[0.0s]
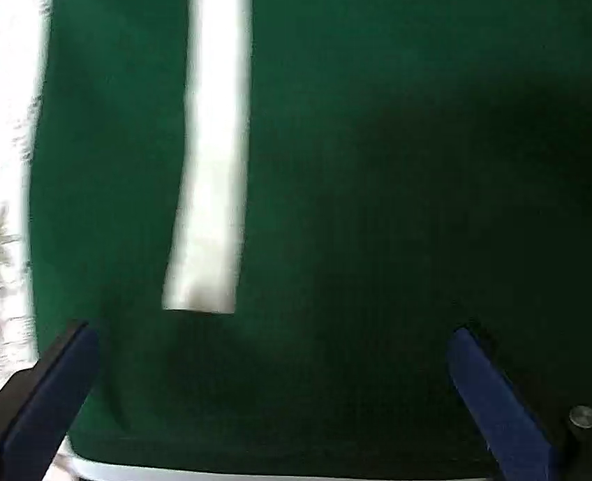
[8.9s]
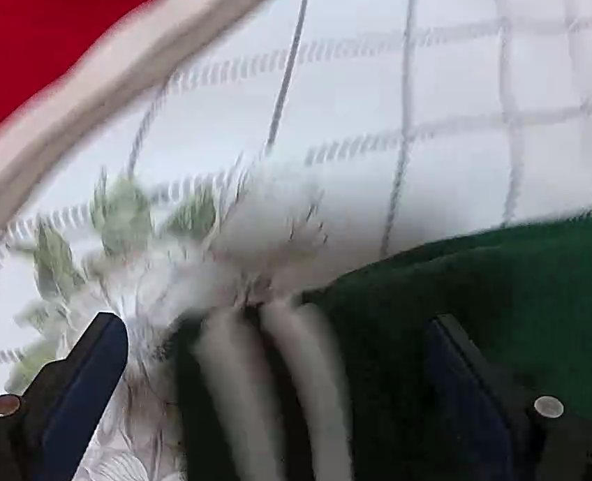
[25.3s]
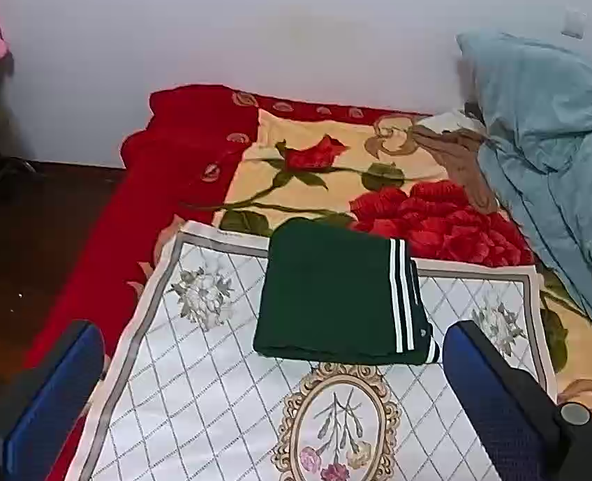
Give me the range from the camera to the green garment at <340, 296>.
852mm

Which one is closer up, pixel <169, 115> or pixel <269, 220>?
pixel <269, 220>

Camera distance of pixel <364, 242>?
931mm

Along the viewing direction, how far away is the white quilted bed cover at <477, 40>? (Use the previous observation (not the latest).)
188mm

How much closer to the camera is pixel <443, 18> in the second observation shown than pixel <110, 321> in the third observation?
620mm

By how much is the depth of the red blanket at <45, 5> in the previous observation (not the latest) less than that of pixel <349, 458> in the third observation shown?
469mm

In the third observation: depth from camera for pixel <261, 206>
1050mm

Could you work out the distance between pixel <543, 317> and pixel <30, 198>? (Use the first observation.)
235mm

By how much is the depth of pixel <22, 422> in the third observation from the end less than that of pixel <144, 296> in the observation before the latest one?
94mm

